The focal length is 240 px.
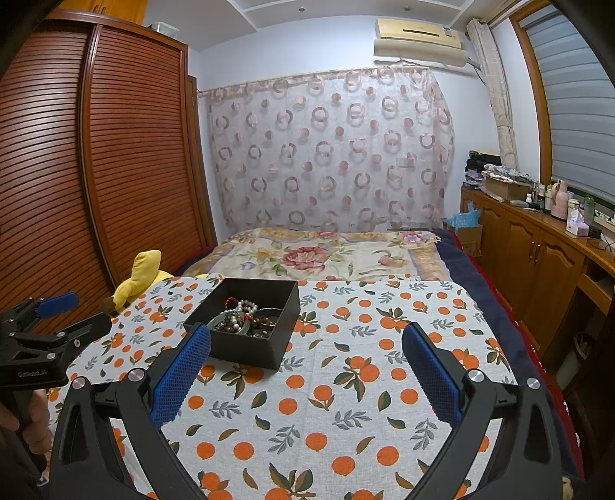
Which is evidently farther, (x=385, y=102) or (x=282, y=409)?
(x=385, y=102)

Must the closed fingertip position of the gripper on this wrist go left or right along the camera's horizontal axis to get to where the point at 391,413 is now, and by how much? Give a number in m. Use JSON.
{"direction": "right", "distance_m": 0.088}

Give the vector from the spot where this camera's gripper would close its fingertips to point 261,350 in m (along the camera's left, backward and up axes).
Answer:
(0.052, -0.128, -0.069)

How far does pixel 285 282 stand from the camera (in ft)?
1.173

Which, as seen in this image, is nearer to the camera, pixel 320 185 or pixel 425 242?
pixel 425 242

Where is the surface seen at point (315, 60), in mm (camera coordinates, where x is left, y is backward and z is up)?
(-85, -1601, 1814)

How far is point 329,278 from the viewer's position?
102.3cm

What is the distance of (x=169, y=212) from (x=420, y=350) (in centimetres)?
129.6

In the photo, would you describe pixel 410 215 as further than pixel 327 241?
Yes

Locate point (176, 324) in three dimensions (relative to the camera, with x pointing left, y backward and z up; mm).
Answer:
(226, -360, -114)

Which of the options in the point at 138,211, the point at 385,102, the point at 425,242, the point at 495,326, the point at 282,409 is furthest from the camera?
the point at 385,102

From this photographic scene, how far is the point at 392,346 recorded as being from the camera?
0.287 metres

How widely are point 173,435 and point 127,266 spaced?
0.899 metres

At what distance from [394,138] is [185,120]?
5.431 feet

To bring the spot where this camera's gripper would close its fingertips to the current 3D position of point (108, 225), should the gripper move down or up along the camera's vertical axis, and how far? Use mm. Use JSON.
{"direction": "up", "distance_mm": 173}

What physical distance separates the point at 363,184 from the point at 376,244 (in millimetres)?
920

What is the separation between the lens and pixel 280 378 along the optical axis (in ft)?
0.850

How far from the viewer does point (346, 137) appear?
6.135 feet

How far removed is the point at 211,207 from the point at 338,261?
1.589 metres

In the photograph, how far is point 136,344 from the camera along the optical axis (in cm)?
30.9

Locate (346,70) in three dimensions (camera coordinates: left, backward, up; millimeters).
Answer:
(-360, -1590, 1679)

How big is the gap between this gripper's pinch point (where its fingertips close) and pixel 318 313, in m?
0.246

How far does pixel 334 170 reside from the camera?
200.9cm

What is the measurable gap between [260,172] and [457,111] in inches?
78.59

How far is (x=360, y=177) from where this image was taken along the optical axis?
6.552ft

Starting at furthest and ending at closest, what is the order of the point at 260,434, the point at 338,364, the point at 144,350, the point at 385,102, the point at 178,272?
the point at 385,102 → the point at 178,272 → the point at 144,350 → the point at 338,364 → the point at 260,434

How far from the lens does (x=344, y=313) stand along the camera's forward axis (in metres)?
0.363
